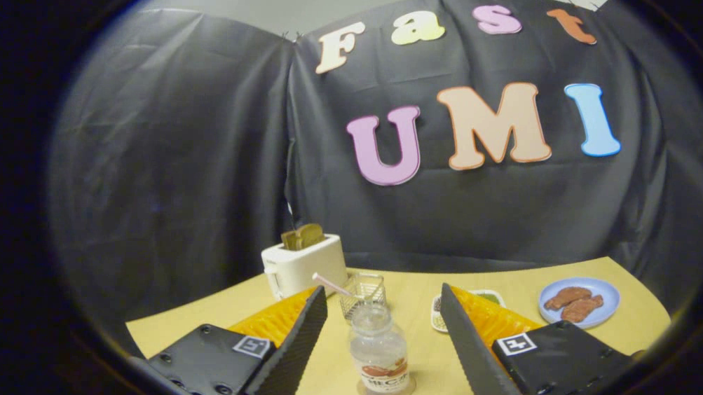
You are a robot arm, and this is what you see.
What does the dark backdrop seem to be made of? Fabric or plastic sheeting
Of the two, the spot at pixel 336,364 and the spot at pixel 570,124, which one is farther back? spot at pixel 570,124
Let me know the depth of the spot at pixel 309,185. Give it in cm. 115.3
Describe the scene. A gripper with two jaws reaches over a light wooden-looking table holding a clear jar, a white toaster with bread, a clear glass with a pink straw-like stick, and a plate of brown food. Behind the table hangs a dark curtain with colourful letters spelling "Fast UMI".
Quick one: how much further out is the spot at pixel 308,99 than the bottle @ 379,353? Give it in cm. 95.3
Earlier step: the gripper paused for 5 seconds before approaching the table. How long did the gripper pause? 5 seconds
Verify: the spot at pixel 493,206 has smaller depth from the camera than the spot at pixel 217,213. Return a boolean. True
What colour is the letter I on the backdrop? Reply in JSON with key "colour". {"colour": "blue"}
